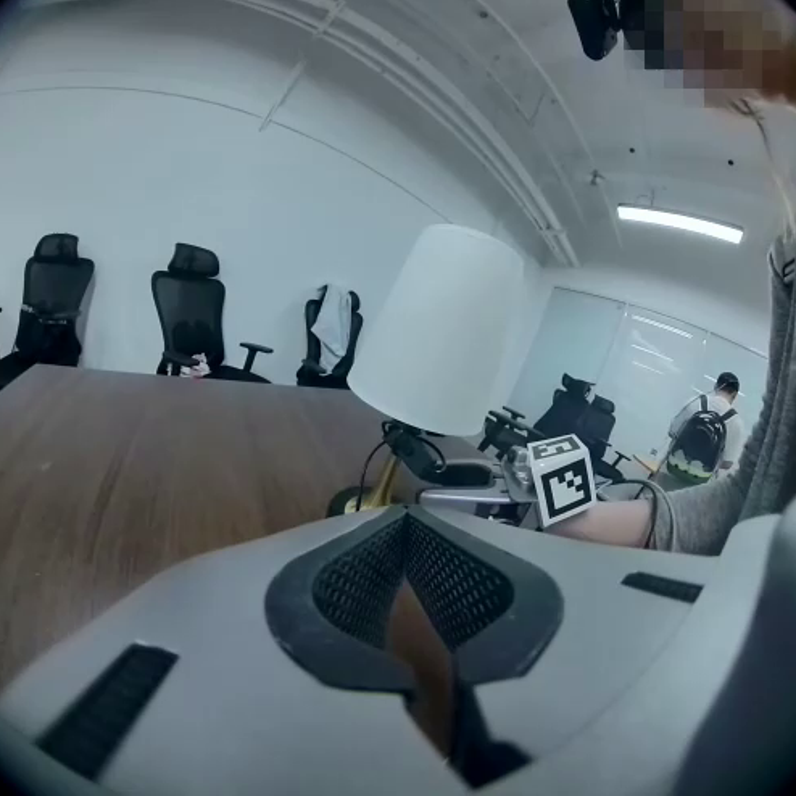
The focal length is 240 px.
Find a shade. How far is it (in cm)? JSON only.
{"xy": [429, 358], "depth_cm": 19.1}
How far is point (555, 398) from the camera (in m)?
2.079
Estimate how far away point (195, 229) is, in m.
1.090
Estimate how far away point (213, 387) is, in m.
0.542
